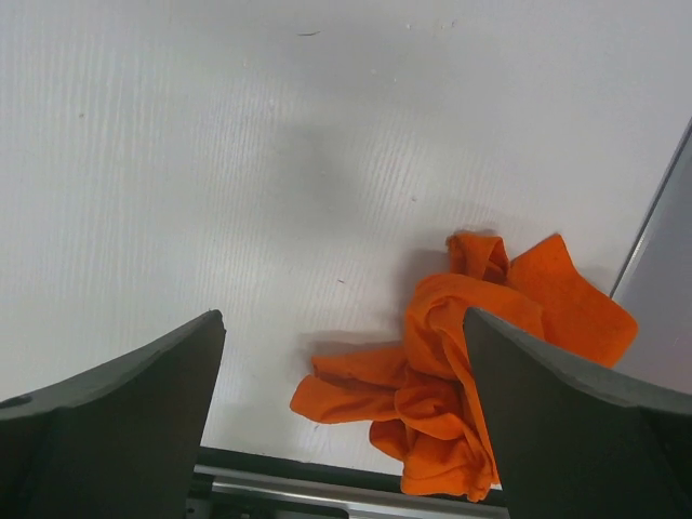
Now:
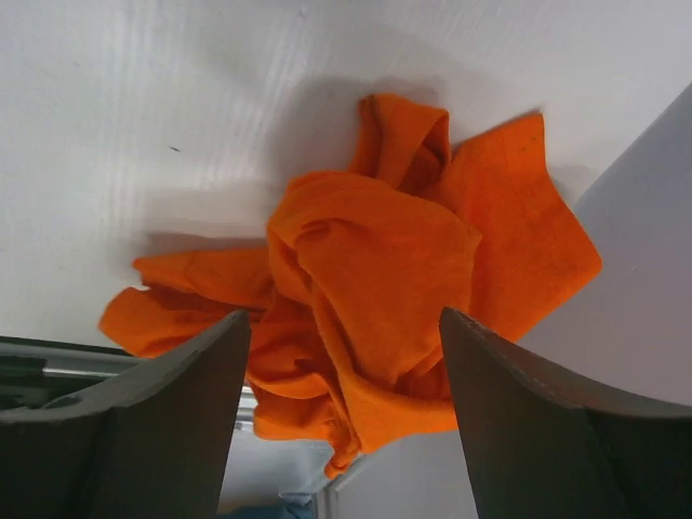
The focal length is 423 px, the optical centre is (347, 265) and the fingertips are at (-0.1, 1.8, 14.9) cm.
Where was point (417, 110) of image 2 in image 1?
[483, 238]
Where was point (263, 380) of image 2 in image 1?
[413, 419]
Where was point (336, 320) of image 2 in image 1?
[464, 360]
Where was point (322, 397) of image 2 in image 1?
[457, 439]
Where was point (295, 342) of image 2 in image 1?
[430, 396]
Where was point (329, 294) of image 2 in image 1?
[453, 341]
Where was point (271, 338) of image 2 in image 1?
[412, 396]
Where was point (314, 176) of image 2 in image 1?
[430, 278]
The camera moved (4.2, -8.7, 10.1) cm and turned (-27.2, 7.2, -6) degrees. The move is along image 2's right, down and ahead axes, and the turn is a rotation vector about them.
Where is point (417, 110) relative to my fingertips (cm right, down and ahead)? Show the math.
Same point in image 1: (483, 238)
Lens distortion: small
With the camera's turn undone = (483, 238) rotated by (27.2, -7.2, 6) degrees = (455, 32)
Shift in y = 32 − 110 = -78 px
Pixels from centre = 32 − 265 = -233 px
Depth = (focal length × move down − pixels from centre × move ahead) ÷ shift = (423 × (-8.7) − (-233) × 10.1) ÷ (-78) = (-3680.1 − (-2353.3)) ÷ (-78) = -1326.8 ÷ (-78) = 17.0 cm
Right of the camera = (x − centre x) × depth ÷ focal length = (417 − 347) × 17.0 ÷ 423 = 2.8 cm
Down from the camera = (y − centre y) × depth ÷ focal length = (110 − 265) × 17.0 ÷ 423 = -6.2 cm
Offset = (right, down, depth) − fingertips = (2.8, -6.2, 17.0) − (-0.1, 1.8, 14.9) = (2.9, -8.0, 2.1) cm
Between the fingers? no
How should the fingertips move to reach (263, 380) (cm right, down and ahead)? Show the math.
Same point in image 1: (413, 419)
Lens distortion: small
With the camera's turn undone = (413, 419) rotated by (27.2, -7.2, 6) degrees = (351, 214)
Shift in y = 214 − 380 = -166 px
Pixels from centre = 214 − 265 = -51 px
Depth = (focal length × move down − pixels from centre × move ahead) ÷ shift = (423 × (-8.7) − (-51) × 10.1) ÷ (-166) = (-3680.1 − (-515.1)) ÷ (-166) = -3165 ÷ (-166) = 19.1 cm
Right of the camera = (x − centre x) × depth ÷ focal length = (263 − 347) × 19.1 ÷ 423 = -3.8 cm
Down from the camera = (y − centre y) × depth ÷ focal length = (380 − 265) × 19.1 ÷ 423 = 5.2 cm
Offset = (right, down, depth) − fingertips = (-3.8, 5.2, 19.1) − (-0.1, 1.8, 14.9) = (-3.7, 3.4, 4.2) cm
Between the fingers? no
